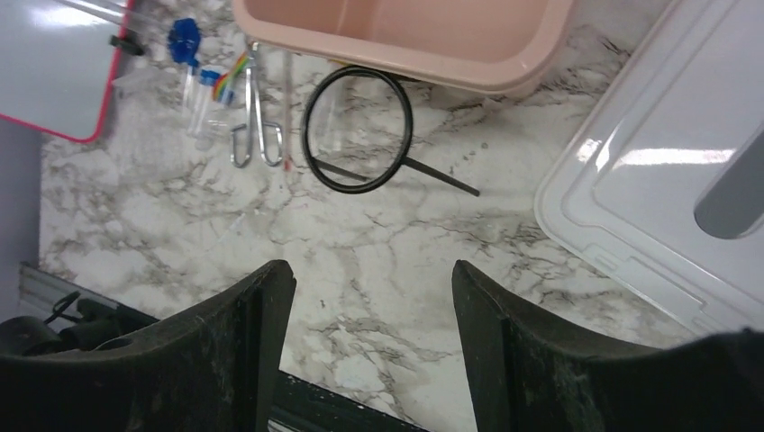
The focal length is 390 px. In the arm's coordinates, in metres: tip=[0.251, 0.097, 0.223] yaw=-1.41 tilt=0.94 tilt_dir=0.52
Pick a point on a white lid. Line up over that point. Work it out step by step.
White lid: at (653, 177)
Going straight down, the gripper lands at: (483, 235)
Error right in the picture ≈ 0.122 m
Error up in the picture ≈ 0.044 m
Picture right, in the arm's axes = (cos(yaw), sin(yaw)) = (cos(-1.41), sin(-1.41)) = (0.160, -0.987)
Picture up, in the arm's axes = (-sin(yaw), cos(yaw)) = (0.987, 0.160)
Move = error right · picture right + error up · picture up = 0.122 · (0.160, -0.987) + 0.044 · (0.987, 0.160) = (0.063, -0.113) m
Goal = tip + move = (0.251, 0.097) + (0.063, -0.113) = (0.314, -0.016) m
Length of the move = √(0.063² + (-0.113)²) = 0.129 m
Lined up to begin with (within 0.02 m)? 0.129 ≥ 0.02, so no
